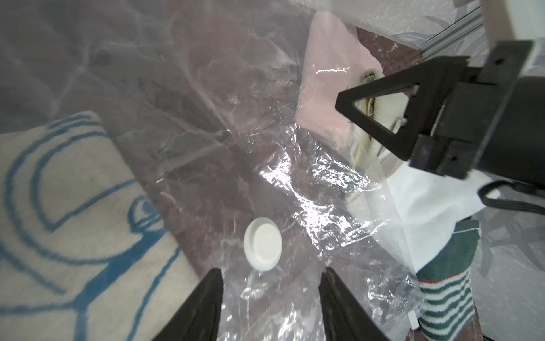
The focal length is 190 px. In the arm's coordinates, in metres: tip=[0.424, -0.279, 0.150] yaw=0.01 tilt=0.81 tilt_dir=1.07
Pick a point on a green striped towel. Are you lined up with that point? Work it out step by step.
Green striped towel: at (443, 277)
Where the gripper would land, going straight down: (217, 242)
Gap right in the image ≈ 0.371 m
Gap up in the image ≈ -0.073 m
Image right, in the arm's axes = (cos(yaw), sin(yaw)) = (cos(0.01), sin(0.01)) = (1.000, 0.010)
Image up, in the arm's axes = (-sin(yaw), cos(yaw)) = (-0.010, 1.000)
Move = gap right · image right + gap up · image up = 0.371 · (1.000, 0.010) + (-0.073) · (-0.010, 1.000) = (0.372, -0.069) m
New position = tip + move = (0.424, -0.279) + (0.372, -0.069) = (0.796, -0.348) m
Length of the move = √(0.372² + (-0.069)²) = 0.378 m
Lined up (within 0.02 m)? 0.378 ≥ 0.02, so no
